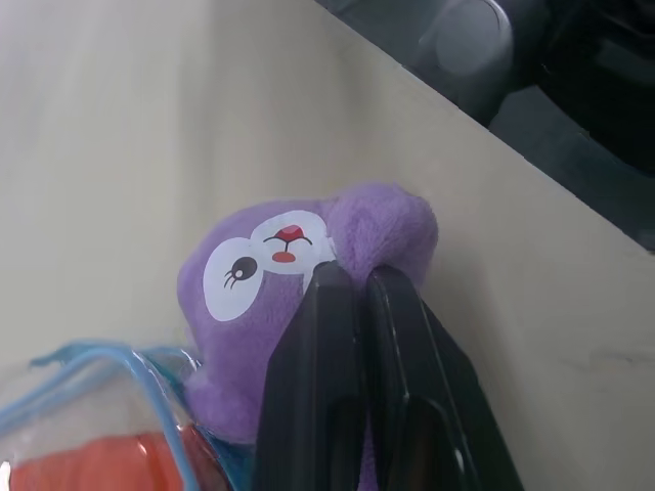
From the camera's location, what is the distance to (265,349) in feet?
0.309

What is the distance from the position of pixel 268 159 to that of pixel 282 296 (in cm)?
11.8

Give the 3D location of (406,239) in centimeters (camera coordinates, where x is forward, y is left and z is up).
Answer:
(9.5, -1.9, 0.2)

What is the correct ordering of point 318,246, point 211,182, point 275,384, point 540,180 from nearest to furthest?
point 275,384 < point 318,246 < point 540,180 < point 211,182

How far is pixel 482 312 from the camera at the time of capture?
135mm

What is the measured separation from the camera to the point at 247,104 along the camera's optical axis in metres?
0.222

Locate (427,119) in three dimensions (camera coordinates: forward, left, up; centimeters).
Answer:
(17.7, -4.4, 5.6)

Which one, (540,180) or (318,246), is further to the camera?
(540,180)

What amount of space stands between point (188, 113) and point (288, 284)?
0.586ft

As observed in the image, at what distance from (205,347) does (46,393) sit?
148mm

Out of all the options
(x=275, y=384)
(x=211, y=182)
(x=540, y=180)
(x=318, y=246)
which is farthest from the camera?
(x=211, y=182)

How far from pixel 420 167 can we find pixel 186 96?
0.157m

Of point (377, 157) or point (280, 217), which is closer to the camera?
point (280, 217)

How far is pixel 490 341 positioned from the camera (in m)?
0.131

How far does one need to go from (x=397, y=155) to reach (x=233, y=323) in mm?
109

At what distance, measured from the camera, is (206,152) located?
21.9 centimetres

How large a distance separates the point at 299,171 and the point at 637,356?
0.144 meters

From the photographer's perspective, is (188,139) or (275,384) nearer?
(275,384)

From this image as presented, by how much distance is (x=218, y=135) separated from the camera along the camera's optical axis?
0.221 metres

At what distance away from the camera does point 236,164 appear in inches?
8.16

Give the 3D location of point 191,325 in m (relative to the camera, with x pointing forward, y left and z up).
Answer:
(0.115, 0.039, -0.023)

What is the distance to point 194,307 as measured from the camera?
0.114 m

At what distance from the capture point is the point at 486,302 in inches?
5.34
